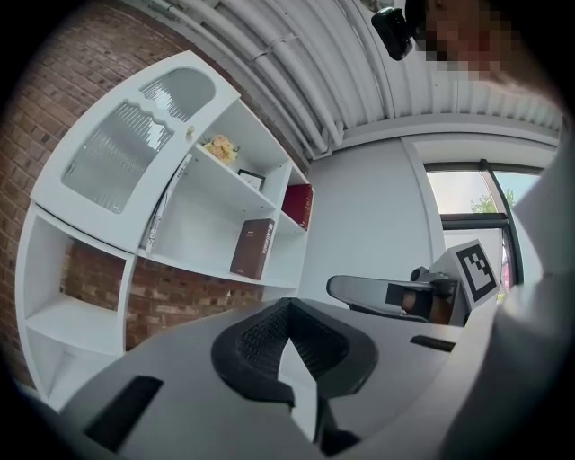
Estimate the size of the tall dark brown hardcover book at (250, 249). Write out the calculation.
Physical span ≈ 23.5 cm
Edge pixels: (244, 276), (259, 220)
Apparent span = √((259 − 244)² + (276 − 220)²) = 58 px
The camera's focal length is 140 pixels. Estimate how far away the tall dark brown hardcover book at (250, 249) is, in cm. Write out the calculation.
Depth = focal length × physical span ÷ apparent span = 140 × 23.5 ÷ 58 = 56.7 cm
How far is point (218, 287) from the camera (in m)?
0.64
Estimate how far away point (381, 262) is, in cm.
77.4
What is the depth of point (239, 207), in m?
0.63
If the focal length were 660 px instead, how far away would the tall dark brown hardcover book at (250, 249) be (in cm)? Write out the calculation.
Depth = focal length × physical span ÷ apparent span = 660 × 23.5 ÷ 58 = 267.4 cm
